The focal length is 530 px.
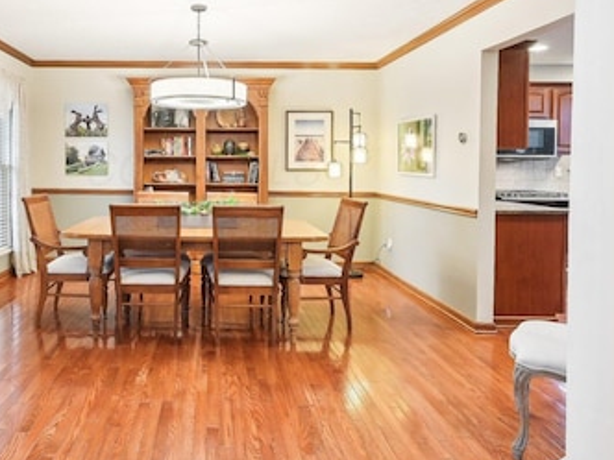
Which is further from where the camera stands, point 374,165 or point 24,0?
point 374,165

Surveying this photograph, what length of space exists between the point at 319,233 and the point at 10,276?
341 centimetres

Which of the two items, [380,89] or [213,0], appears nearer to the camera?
[213,0]

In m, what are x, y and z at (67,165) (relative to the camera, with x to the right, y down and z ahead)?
(-2.85, -0.76, 5.90)

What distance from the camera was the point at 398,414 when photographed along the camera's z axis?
2878 mm

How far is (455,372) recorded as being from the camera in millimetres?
3529

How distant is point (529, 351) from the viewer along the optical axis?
8.17 feet

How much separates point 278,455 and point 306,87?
4.75m

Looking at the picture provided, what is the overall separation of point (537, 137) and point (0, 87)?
18.0 feet

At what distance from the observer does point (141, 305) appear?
415cm

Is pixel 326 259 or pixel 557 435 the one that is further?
pixel 326 259

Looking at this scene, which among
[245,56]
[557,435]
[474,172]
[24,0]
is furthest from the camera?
[245,56]

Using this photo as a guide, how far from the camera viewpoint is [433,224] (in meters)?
5.04

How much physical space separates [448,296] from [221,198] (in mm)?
2483

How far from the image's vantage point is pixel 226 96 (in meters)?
4.10

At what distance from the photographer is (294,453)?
2.41m

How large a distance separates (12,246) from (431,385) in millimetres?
4283

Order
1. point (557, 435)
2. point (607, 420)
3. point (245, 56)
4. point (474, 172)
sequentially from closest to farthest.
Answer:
point (607, 420) → point (557, 435) → point (474, 172) → point (245, 56)

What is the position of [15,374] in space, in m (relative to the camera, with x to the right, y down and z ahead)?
(-1.67, 0.83, 2.92)

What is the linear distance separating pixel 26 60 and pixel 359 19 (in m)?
3.72

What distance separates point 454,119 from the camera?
4577mm

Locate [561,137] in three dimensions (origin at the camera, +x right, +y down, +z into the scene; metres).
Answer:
(2.57, -1.01, 6.11)

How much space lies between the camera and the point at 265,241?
3.64m
